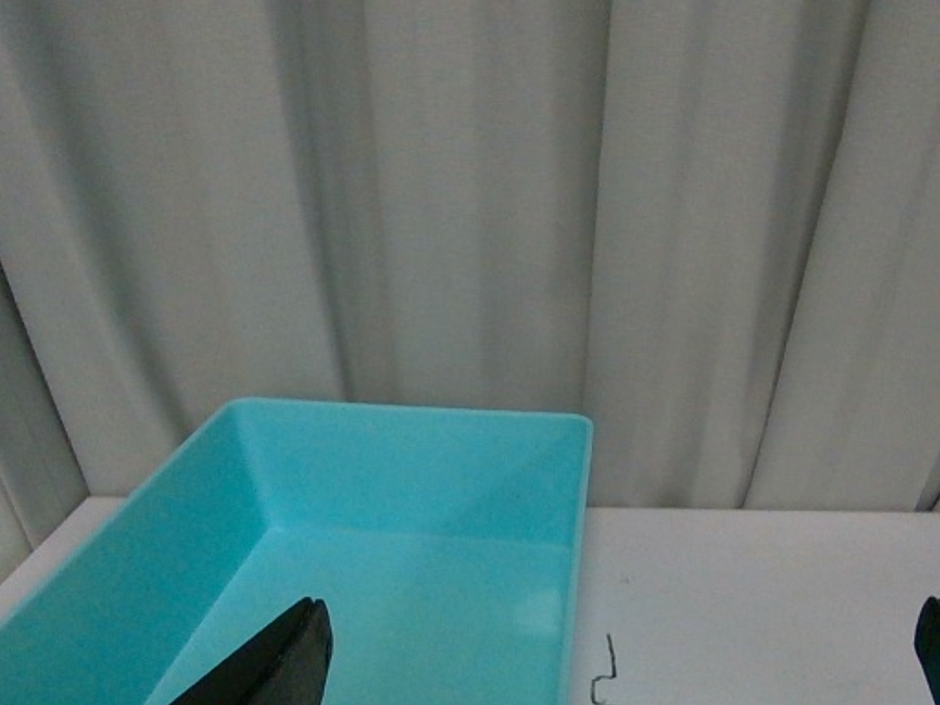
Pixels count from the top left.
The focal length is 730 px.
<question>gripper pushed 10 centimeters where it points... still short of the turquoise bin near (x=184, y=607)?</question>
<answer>Yes.</answer>
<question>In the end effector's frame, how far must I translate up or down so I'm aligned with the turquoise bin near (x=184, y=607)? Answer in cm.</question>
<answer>The gripper should go 22.4 centimeters down.</answer>
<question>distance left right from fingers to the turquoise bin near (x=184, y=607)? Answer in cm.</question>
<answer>Something like 22.2 centimeters to the left.</answer>
